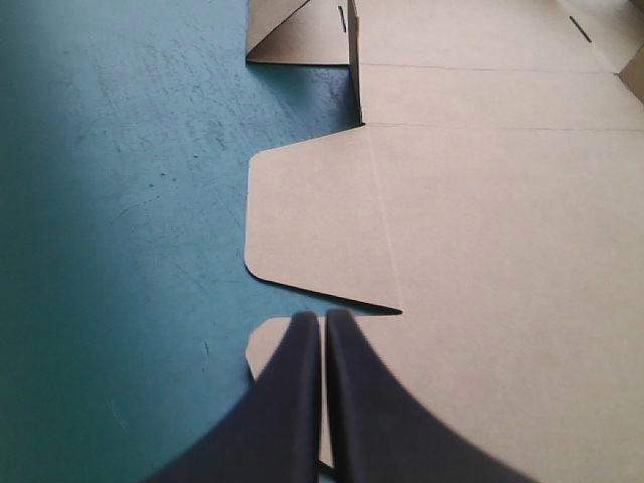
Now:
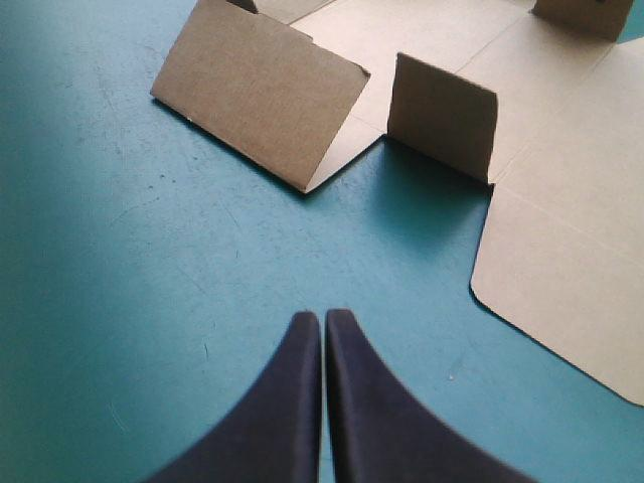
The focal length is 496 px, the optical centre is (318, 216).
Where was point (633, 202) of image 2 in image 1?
[635, 199]
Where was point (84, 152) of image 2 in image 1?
[84, 151]
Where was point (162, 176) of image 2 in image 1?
[162, 174]
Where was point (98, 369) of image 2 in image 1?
[98, 368]
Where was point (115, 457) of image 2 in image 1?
[115, 456]
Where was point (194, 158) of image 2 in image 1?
[194, 156]
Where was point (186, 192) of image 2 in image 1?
[186, 191]
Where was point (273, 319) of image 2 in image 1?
[273, 317]
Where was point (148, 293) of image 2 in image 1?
[148, 291]
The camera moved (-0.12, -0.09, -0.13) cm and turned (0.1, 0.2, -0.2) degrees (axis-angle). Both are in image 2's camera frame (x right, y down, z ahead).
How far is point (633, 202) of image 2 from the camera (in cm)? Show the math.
Match in image 1: (635, 199)
Lens distortion: small
With the camera's turn undone = (635, 199) rotated by (-0.1, -0.2, 0.2) degrees = (633, 201)
Shift in y = 201 - 202 = -1 px, too small to triangulate
Depth: about 39.1 cm
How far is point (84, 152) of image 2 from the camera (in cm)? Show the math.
Match in image 1: (84, 151)
Lens distortion: small
With the camera's turn undone = (84, 151) rotated by (-0.1, -0.2, 0.2) degrees = (82, 151)
Shift in x = 82 - 84 = -2 px, too small to triangulate
Depth: about 39.1 cm
